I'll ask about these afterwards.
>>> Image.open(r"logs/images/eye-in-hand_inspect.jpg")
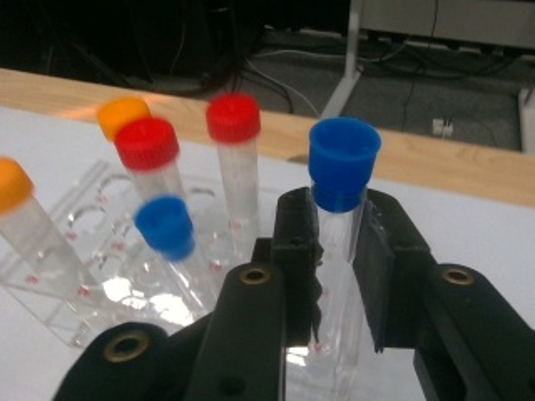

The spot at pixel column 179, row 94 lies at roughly 159 centimeters from the camera.
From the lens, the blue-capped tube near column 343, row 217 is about 8 centimeters away.
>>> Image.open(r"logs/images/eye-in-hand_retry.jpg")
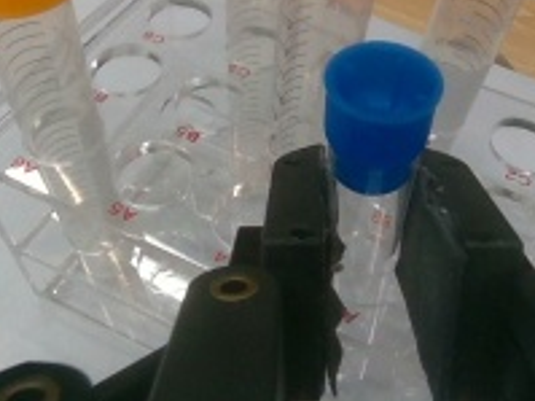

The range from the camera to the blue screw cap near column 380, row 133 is 6 centimeters.
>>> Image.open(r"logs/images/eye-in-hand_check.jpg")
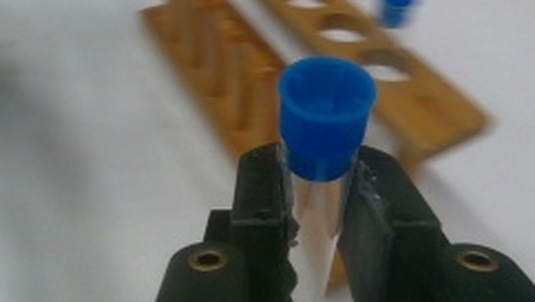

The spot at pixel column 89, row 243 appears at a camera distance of 24 centimeters.
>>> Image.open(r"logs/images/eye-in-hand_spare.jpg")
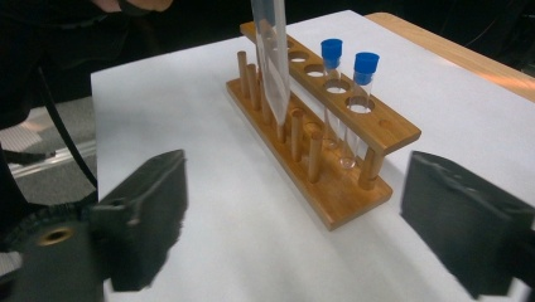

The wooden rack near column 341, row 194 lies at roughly 24 centimeters from the camera.
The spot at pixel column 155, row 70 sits 44 centimeters from the camera.
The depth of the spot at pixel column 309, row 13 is 133 centimeters.
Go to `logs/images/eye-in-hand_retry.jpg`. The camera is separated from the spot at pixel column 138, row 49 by 15 centimeters.
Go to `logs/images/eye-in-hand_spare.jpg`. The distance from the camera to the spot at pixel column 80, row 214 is 32 centimeters.
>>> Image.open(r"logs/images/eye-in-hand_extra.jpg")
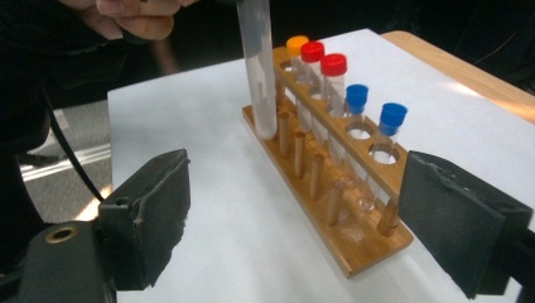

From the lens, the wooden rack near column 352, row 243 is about 23 centimeters away.
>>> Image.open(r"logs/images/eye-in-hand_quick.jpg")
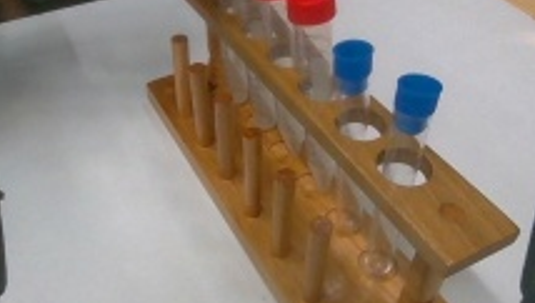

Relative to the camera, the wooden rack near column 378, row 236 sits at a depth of 26 centimeters.
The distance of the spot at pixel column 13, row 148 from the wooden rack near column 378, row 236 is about 24 centimeters.
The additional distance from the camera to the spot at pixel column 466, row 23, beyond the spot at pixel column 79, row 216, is 16 centimeters.
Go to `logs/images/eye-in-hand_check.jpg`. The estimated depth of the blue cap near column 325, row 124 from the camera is 6 centimeters.
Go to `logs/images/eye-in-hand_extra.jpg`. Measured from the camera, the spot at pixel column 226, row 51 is 117 centimeters away.
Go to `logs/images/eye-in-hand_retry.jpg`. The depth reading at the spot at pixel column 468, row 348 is 8 centimeters.
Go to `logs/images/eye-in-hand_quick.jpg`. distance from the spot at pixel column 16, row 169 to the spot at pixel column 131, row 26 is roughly 18 centimeters
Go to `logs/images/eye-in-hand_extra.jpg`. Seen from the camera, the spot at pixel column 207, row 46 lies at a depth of 115 centimeters.
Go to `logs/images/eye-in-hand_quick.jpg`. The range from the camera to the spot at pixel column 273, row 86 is 27 centimeters.
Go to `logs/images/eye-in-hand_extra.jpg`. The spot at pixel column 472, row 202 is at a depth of 6 centimeters.
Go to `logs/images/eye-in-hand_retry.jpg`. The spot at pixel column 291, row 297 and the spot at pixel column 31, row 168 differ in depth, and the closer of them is the spot at pixel column 291, row 297.
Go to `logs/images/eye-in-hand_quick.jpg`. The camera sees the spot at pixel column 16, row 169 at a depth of 34 centimeters.
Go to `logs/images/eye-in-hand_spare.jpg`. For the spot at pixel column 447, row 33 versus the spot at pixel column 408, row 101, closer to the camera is the spot at pixel column 408, row 101.
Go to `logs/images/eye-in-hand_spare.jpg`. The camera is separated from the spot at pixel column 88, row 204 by 34 centimeters.
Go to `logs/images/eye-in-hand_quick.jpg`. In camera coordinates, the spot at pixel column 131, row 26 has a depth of 46 centimeters.
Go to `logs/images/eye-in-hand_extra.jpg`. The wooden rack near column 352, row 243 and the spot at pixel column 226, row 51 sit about 110 centimeters from each other.
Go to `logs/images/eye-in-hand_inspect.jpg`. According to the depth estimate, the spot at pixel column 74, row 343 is 21 centimeters from the camera.
